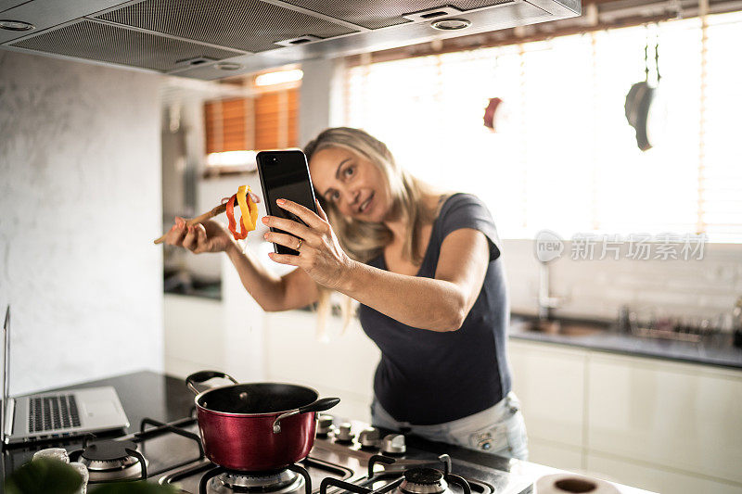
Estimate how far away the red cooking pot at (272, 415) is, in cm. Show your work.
Edge pixels: (186, 377), (339, 402)
Real size ≈ 22.2 cm
Size in the image = √((339 - 186)² + (402 - 377)²) = 155 px
Focal length ≈ 640 px
Distance = focal length × real size / size in the image = 640 × 22.2 / 155 = 91.7 cm
